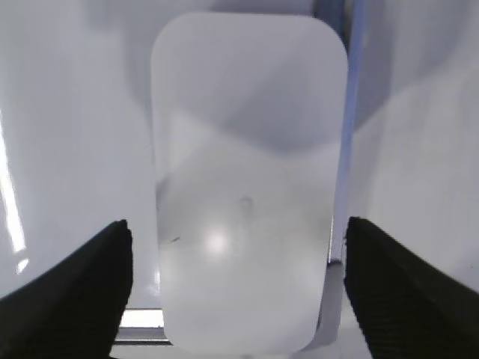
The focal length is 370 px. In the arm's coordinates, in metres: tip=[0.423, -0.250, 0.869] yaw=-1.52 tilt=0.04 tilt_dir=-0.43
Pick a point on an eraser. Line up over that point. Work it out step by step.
Eraser: at (247, 180)
Where the gripper would land: (237, 234)
Offset right in the image ~ 0.003 m
Offset up in the image ~ 0.019 m
Image right, in the arm's axes = (cos(yaw), sin(yaw)) = (cos(-1.52), sin(-1.52)) = (0.051, -0.999)
Image up, in the arm's axes = (-sin(yaw), cos(yaw)) = (0.999, 0.051)
Move = offset right * image right + offset up * image up = 0.003 * (0.051, -0.999) + 0.019 * (0.999, 0.051) = (0.019, -0.002) m
Target = tip + move = (0.423, -0.250) + (0.019, -0.002) = (0.442, -0.252) m
Distance to move = sqrt(0.019**2 + (-0.002)**2) = 0.019 m
Lined up before the move (within 0.02 m)? 0.019 < 0.02, so yes
